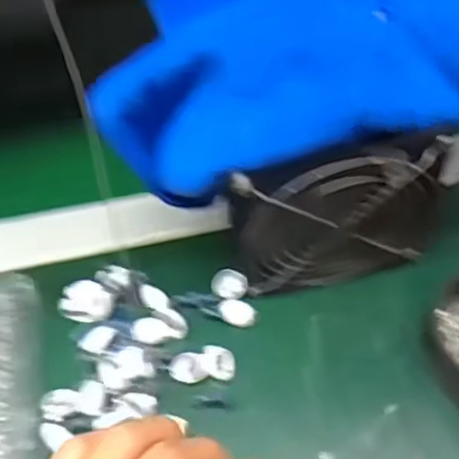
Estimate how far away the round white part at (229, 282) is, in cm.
37.8
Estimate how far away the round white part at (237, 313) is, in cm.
36.5
